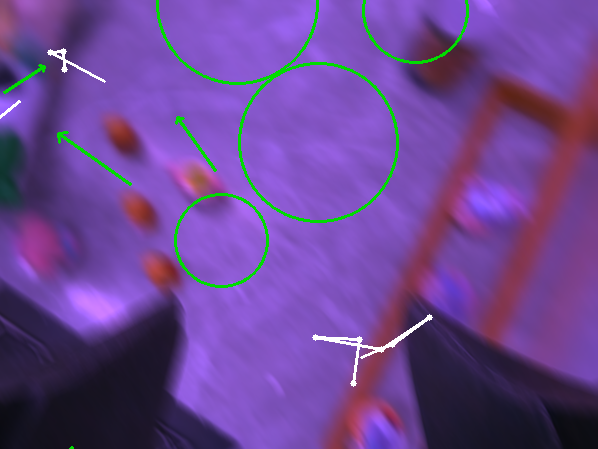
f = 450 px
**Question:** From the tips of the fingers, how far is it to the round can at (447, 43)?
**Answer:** ~39.4 centimeters

